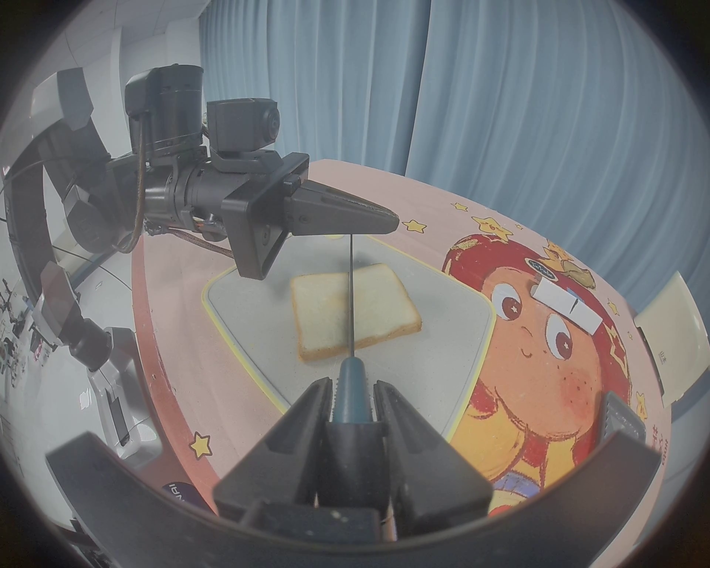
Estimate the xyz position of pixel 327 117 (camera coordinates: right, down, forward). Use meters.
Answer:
(-0.173, -1.005, 0.918)

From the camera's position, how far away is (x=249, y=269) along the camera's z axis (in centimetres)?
10.1

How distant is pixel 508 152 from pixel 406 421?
93.4cm

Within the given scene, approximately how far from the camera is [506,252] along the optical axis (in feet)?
0.82

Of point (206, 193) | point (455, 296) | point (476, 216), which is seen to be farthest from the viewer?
point (476, 216)

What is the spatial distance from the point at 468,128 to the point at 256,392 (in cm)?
98.1

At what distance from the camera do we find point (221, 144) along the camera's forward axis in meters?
0.08

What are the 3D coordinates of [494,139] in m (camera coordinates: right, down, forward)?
(0.562, -0.587, 0.553)

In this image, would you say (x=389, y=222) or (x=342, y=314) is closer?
(x=389, y=222)

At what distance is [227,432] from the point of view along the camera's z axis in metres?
0.10

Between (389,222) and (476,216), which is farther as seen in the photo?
(476,216)

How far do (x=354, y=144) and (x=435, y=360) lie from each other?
1.17 metres

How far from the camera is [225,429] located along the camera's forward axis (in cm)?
9.6

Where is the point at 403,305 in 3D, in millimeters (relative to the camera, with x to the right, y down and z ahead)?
(40, 18, 158)

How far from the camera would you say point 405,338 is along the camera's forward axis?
15.0cm

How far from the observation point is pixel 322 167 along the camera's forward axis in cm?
48.3

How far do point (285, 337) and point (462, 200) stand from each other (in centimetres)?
43.5

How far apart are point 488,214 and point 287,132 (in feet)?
4.97

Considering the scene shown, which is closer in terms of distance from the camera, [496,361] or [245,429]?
[245,429]

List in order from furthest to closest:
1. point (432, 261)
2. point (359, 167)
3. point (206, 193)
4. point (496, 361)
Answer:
1. point (359, 167)
2. point (432, 261)
3. point (496, 361)
4. point (206, 193)

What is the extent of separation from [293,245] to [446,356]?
0.662ft

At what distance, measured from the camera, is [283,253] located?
214 mm

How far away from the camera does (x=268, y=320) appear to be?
0.16 m
